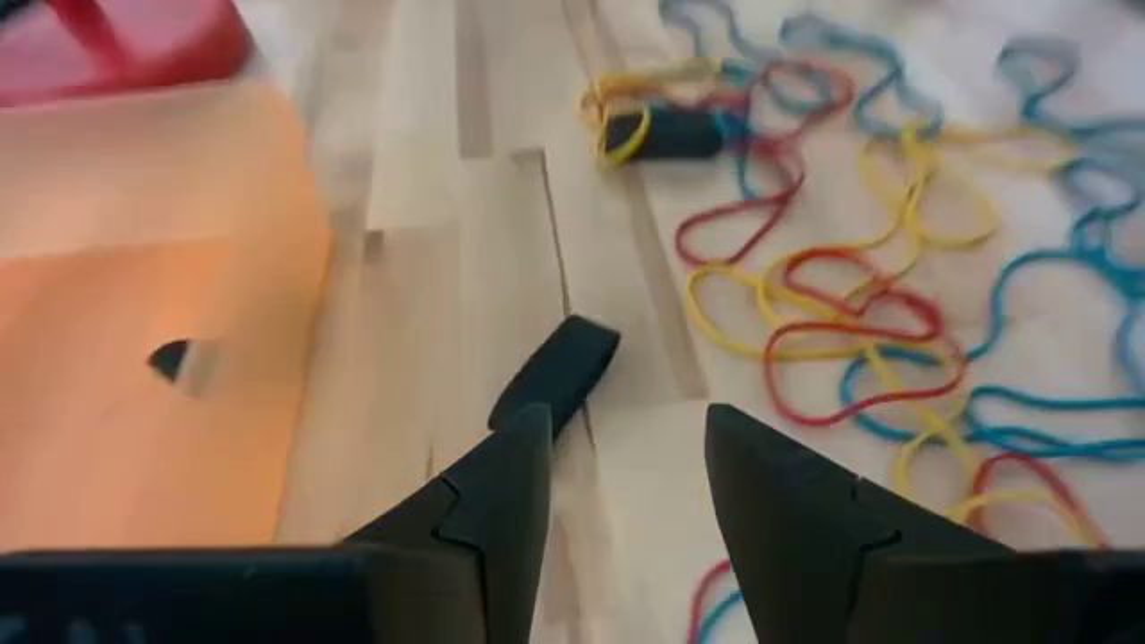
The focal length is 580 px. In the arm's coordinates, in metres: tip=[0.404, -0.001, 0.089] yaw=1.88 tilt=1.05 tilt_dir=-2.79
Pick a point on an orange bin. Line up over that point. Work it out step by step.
Orange bin: at (165, 235)
Going straight down, the gripper lands at: (633, 570)
Offset right in the picture: about -0.208 m
Offset up in the picture: about 0.148 m
Picture right, in the arm's axes = (cos(yaw), sin(yaw)) = (cos(1.88), sin(1.88)) = (-0.304, 0.953)
Picture up, in the arm's axes = (-sin(yaw), cos(yaw)) = (-0.953, -0.304)
Move = offset right * picture right + offset up * picture up = -0.208 * (-0.304, 0.953) + 0.148 * (-0.953, -0.304) = (-0.078, -0.243) m
Goal = tip + move = (0.404, -0.001) + (-0.078, -0.243) = (0.326, -0.244) m
Length of the move = sqrt((-0.078)^2 + (-0.243)^2) = 0.255 m
Already lined up (within 0.02 m)? 0.255 >= 0.02, so no
